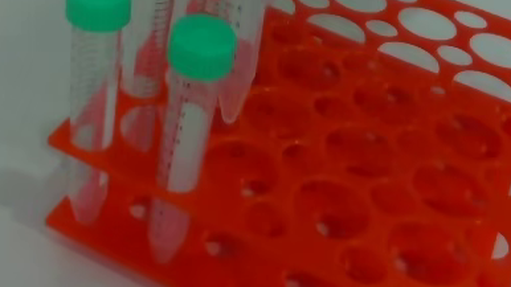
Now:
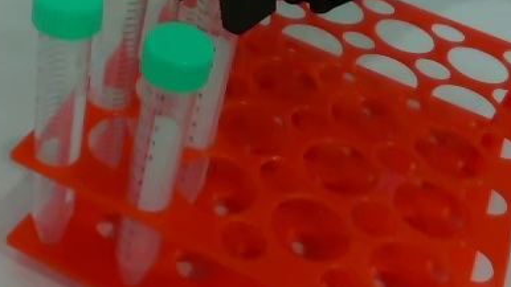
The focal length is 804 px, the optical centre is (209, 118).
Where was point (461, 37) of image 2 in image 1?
[483, 24]
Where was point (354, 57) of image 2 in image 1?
[376, 45]
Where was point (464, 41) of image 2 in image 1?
[486, 28]
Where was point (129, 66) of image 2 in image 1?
[158, 56]
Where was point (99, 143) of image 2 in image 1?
[131, 129]
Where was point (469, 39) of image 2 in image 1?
[491, 25]
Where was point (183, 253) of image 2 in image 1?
[211, 233]
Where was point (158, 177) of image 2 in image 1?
[185, 161]
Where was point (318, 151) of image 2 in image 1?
[340, 135]
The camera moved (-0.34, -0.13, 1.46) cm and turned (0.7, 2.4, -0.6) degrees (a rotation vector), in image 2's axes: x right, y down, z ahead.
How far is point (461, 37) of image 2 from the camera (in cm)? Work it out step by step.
Same point in image 1: (483, 24)
Lens distortion: small
With the camera's turn undone = (483, 24) rotated by (-0.7, -2.4, 0.6) degrees = (446, 38)
Shift in x = 446 - 461 = -15 px
Pixels from centre = 446 - 209 = 237 px
Depth = (focal length * move right - pixels from centre * move ahead) / shift = (804 * (-0.34) - 237 * 1.46) / (-15) = (-273.36 - 346.02) / (-15) = -619.38 / (-15) = 41.3 cm
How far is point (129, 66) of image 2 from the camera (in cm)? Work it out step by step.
Same point in image 1: (158, 56)
Lens distortion: small
With the camera's turn undone = (158, 56) rotated by (-0.7, -2.4, 0.6) degrees = (125, 65)
Shift in x = 125 - 129 = -4 px, too small to triangulate
Depth by eye ≈ 28.7 cm
